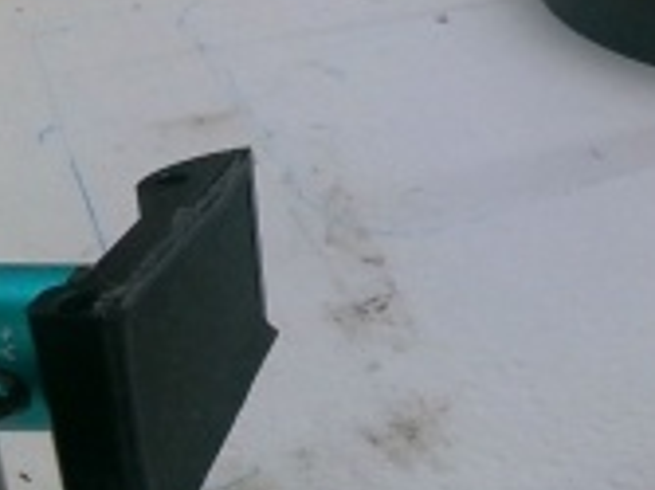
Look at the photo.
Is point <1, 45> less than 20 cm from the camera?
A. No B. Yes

A

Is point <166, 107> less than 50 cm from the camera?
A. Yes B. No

A

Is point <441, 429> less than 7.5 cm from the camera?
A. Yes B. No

B

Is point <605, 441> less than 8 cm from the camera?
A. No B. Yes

A

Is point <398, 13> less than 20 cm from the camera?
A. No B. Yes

A

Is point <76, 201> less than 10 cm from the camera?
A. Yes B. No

B

